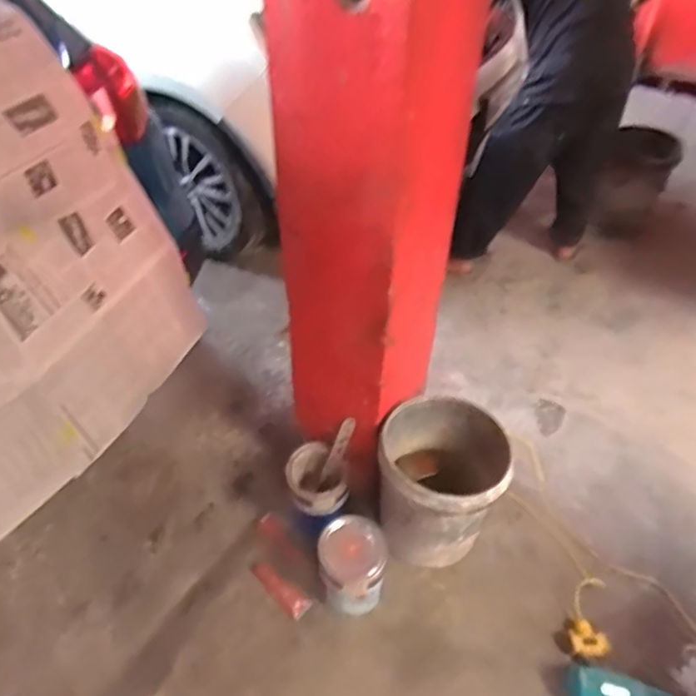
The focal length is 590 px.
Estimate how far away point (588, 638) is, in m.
1.351
